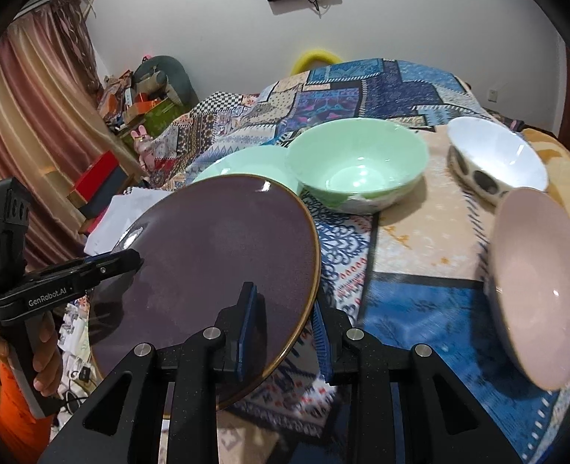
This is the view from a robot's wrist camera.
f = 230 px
How far is point (x=427, y=313) from where the picture was taken? Tell me briefly.
Answer:
The camera is separated from point (x=427, y=313) by 12.5 cm.
How far into the scene is point (x=388, y=348), counting from the camera? Tell me briefly.
Answer:
Relative to the camera, point (x=388, y=348) sits at a depth of 7.0 cm.
Point (x=370, y=239) — depth? Tell me briefly.
Answer:
From the viewpoint of this photo, point (x=370, y=239) is 17.0 cm away.
Taking 11 cm as the threshold, is point (x=202, y=281) beyond it from the camera? Reply YES or NO.
Answer:
YES
How do point (x=220, y=303) and point (x=373, y=262) compare, which is closer to the camera? Tell me briefly.
Answer:
Between point (x=220, y=303) and point (x=373, y=262), the lens is nearest to point (x=220, y=303).
Point (x=172, y=236) is less than 8.3 cm from camera, true? Reply YES or NO.
Answer:
NO
